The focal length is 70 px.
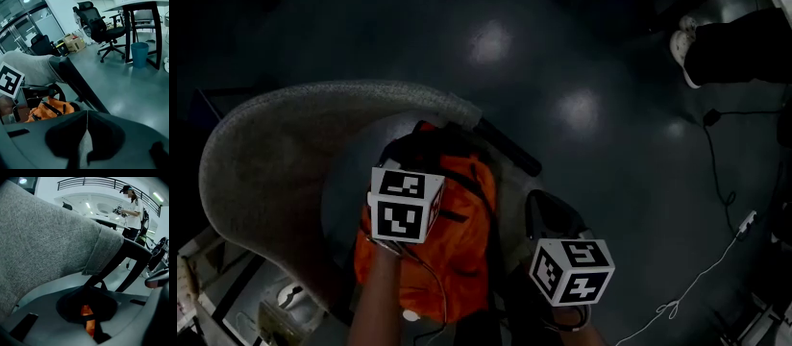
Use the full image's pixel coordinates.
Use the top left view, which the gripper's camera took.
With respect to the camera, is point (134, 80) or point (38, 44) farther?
point (38, 44)

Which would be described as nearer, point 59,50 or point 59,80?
point 59,80

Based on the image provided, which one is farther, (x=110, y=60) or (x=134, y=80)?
(x=110, y=60)

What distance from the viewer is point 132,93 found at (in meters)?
0.581

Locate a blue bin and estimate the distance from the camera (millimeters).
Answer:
(139, 52), 532 millimeters

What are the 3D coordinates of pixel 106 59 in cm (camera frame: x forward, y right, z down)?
(115.5, 42.6, -47.4)

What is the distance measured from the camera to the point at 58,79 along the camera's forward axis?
247mm

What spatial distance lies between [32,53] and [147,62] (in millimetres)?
3458

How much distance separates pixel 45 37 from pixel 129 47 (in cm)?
178.6

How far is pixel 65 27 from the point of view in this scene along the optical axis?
85.91 inches

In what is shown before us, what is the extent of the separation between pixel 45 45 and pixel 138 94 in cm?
198.2

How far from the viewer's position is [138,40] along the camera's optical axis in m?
1.130

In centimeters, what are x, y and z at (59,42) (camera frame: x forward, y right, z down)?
(258.1, -118.9, -187.9)

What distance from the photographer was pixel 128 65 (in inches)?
32.49

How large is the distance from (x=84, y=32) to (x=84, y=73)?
188.4cm

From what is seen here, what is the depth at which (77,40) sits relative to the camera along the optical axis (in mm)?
2065

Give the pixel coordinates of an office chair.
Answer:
(99, 23)

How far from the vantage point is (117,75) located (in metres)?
0.816

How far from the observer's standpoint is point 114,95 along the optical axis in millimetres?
672
